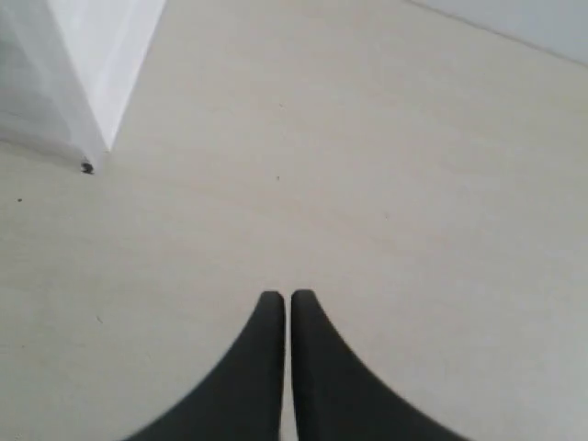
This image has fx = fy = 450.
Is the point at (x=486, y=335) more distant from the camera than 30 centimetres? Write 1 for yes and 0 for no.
1

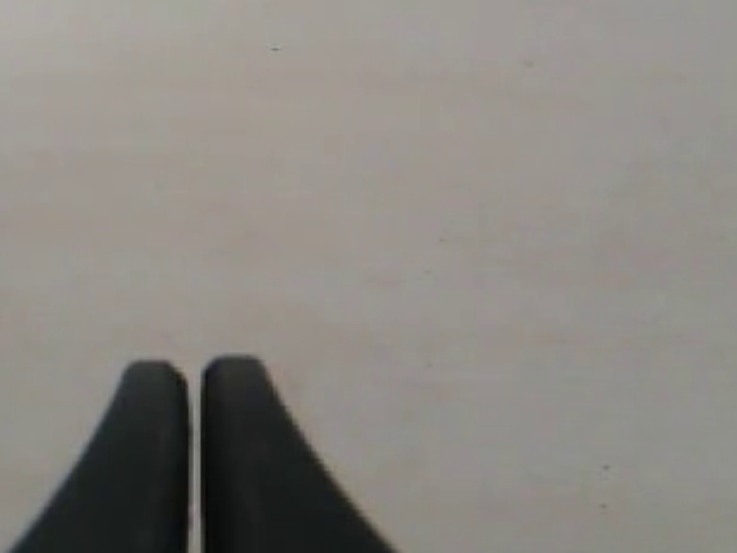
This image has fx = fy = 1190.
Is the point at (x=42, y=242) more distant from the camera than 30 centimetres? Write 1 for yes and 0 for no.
1

